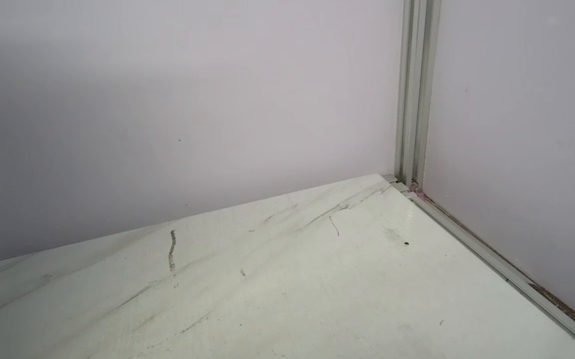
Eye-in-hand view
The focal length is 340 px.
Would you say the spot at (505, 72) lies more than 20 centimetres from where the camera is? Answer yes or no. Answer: Yes.
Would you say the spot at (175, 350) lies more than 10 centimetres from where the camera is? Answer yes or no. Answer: Yes.
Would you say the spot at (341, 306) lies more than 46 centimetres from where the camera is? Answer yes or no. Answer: No.
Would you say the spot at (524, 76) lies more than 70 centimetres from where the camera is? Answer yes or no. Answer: No.
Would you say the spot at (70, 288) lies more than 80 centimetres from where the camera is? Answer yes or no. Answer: No.
